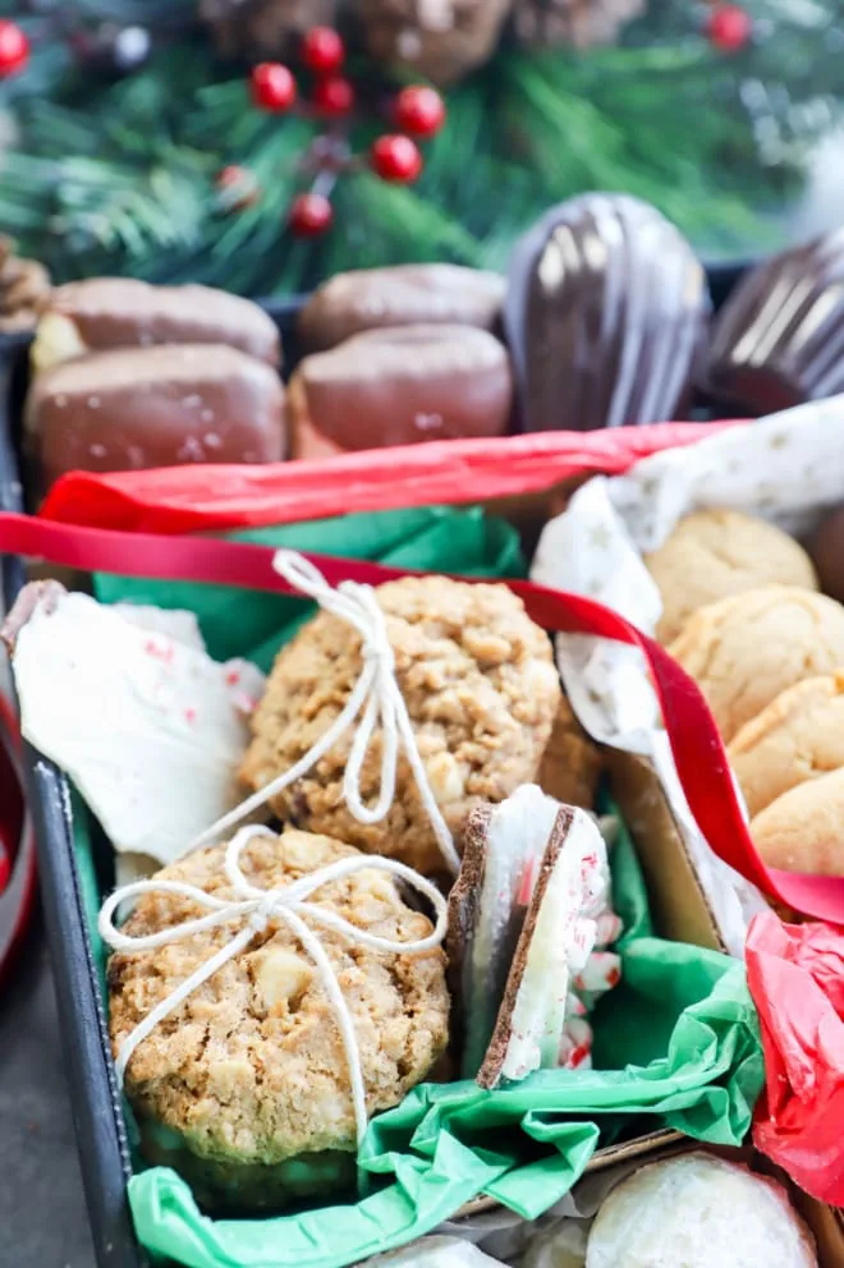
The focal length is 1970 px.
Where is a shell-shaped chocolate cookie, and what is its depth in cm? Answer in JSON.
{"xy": [604, 317], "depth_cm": 47.7}
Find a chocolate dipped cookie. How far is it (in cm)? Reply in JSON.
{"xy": [155, 410], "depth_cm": 44.7}
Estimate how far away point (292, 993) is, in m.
0.355
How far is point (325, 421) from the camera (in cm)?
46.1
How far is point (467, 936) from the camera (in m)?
0.367
